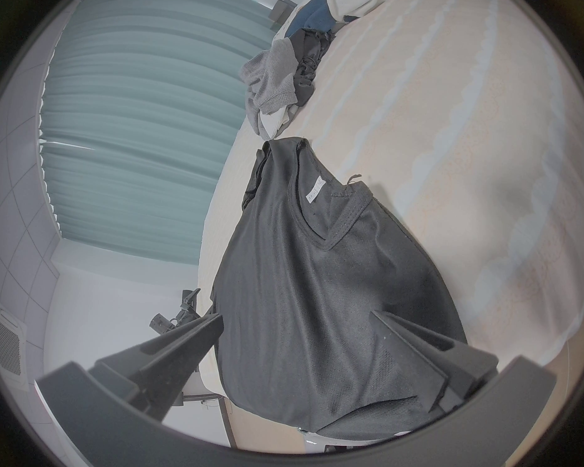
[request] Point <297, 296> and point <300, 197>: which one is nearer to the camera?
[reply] point <297, 296>
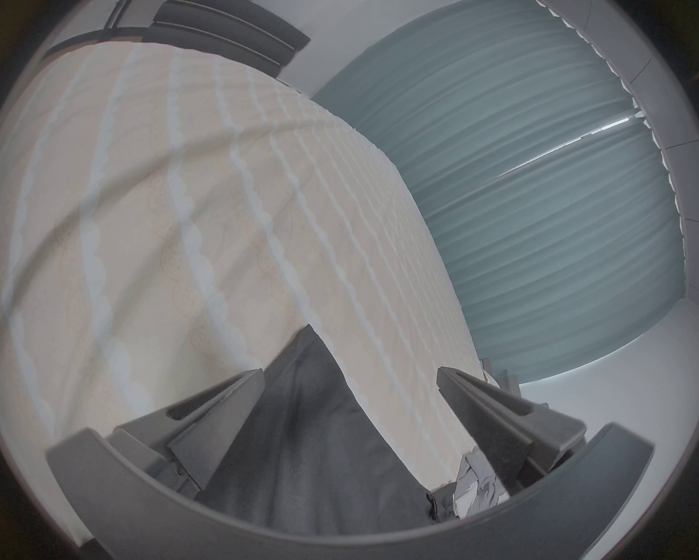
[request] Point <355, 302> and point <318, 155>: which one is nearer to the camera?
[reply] point <355, 302>
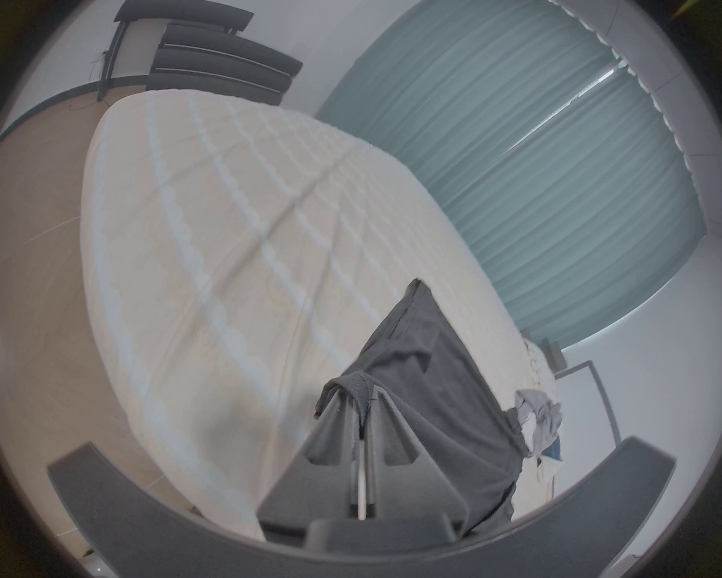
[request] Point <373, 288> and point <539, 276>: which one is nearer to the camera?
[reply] point <373, 288>
